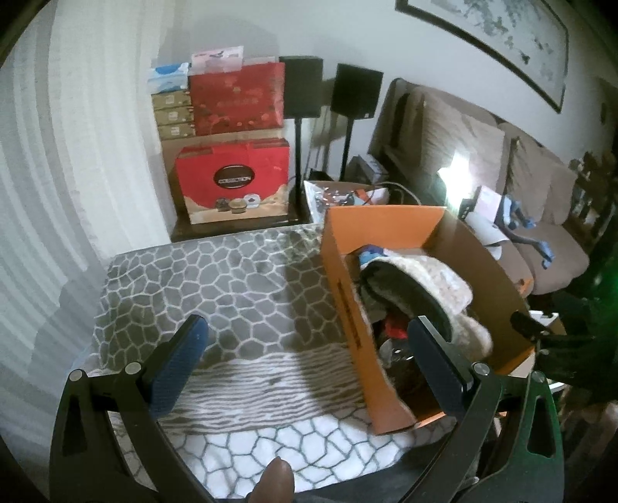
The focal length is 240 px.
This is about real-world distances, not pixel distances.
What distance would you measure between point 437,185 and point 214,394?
71.6 centimetres

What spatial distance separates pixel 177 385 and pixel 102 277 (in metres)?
0.452

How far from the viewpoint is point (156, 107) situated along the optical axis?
510 mm

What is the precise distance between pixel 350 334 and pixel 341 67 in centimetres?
91.6

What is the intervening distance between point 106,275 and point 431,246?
24.65 inches

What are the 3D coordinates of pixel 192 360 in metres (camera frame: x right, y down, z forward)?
(-0.048, 0.047, 0.085)

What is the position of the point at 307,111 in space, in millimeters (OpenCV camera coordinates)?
(1, -471, 720)

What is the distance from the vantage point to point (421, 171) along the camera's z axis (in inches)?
31.20

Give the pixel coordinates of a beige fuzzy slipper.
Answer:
[433, 283]

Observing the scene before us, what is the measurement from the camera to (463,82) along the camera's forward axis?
2.755 feet

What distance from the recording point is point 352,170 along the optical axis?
1.161 meters

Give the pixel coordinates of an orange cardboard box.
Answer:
(350,306)

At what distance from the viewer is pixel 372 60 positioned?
0.805 meters

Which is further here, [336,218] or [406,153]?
[406,153]

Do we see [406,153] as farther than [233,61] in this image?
Yes

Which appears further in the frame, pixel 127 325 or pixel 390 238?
pixel 390 238

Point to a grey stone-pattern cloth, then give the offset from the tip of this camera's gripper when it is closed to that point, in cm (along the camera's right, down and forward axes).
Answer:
[216, 286], offset (-13.4, 2.0, 20.5)

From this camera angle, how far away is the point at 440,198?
603mm

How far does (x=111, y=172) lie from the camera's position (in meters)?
0.349

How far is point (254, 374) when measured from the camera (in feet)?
0.813
